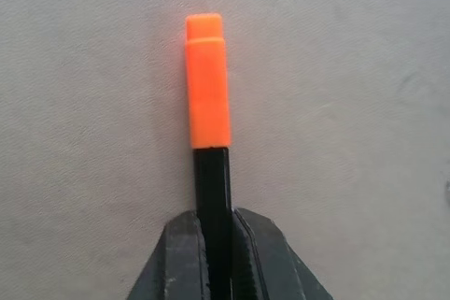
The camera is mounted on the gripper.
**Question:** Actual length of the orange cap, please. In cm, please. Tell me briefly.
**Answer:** close to 3.5 cm

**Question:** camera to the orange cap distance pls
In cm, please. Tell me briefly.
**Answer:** Looks like 9.7 cm.

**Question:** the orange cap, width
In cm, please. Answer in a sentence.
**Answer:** It's about 1.1 cm across.

